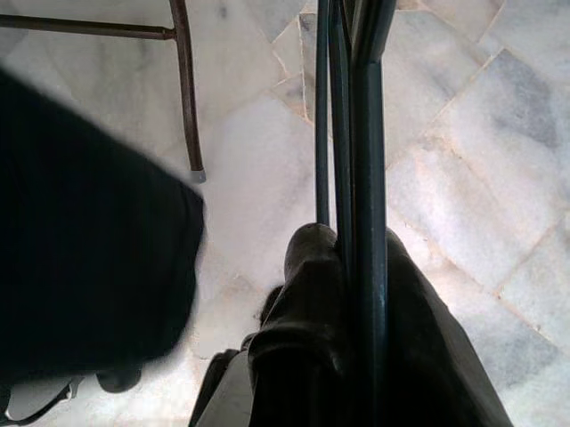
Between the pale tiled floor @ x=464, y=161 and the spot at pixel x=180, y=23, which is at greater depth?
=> the pale tiled floor @ x=464, y=161
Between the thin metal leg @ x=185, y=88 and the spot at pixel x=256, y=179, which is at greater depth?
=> the spot at pixel x=256, y=179
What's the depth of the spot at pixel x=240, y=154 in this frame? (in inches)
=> 25.3 inches
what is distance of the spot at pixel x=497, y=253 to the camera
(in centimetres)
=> 61.4 centimetres
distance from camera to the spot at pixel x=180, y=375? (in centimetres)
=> 59.9 centimetres
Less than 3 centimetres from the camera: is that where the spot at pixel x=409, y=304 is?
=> no
